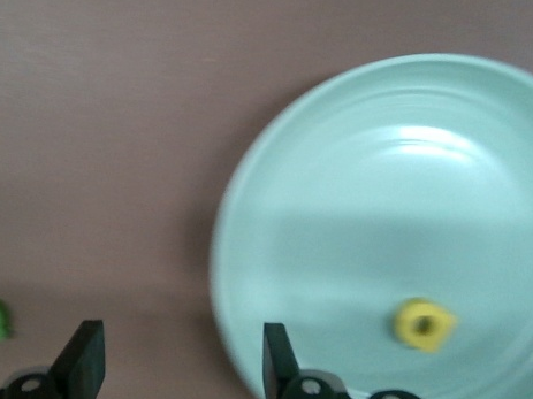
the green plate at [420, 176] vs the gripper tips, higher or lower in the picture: higher
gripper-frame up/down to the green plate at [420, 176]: 56 millimetres up
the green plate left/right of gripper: right
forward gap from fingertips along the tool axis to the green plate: 65 millimetres
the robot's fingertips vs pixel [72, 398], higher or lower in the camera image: higher
